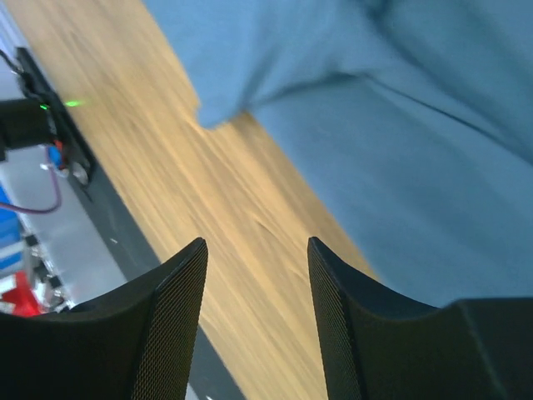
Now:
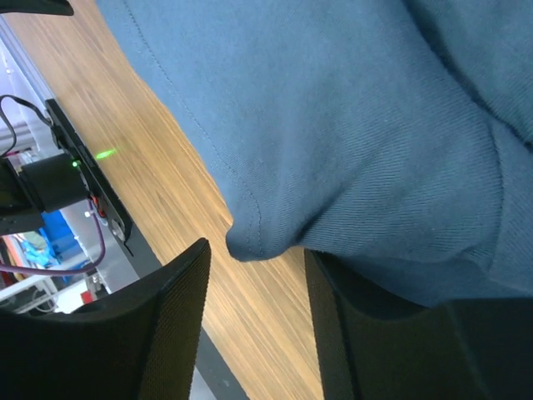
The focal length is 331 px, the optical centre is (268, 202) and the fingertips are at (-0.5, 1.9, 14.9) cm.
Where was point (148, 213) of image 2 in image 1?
[116, 145]
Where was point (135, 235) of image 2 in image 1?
[98, 178]
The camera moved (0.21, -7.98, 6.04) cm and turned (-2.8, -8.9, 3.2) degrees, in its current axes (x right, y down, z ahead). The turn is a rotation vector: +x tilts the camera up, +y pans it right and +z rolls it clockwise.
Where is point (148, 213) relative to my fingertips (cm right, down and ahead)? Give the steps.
Match in image 1: (116, 145)
Lens distortion: small
Corrected for the turn = (116, 145) rotated by (2.8, 8.9, -3.2) degrees = (170, 139)
Shift in y = 139 - 213 = -74 px
Pixels from centre = 139 - 202 = -63 px
Depth = (focal length · move down - pixels from centre · move ahead) / shift = (331 · (-7.98) - (-63) · 6.04) / (-74) = (-2641.38 - (-380.52)) / (-74) = -2260.86 / (-74) = 30.6 cm
Right of the camera = (x - centre x) · depth / focal length = (148 - 268) · 30.6 / 331 = -11.1 cm
Down from the camera = (y - centre y) · depth / focal length = (213 - 202) · 30.6 / 331 = 1.0 cm
Offset = (right, down, depth) - fingertips = (-11.1, 1.0, 30.6) - (-0.5, 1.9, 14.9) = (-10.6, -0.9, 15.7) cm
Between the fingers? no
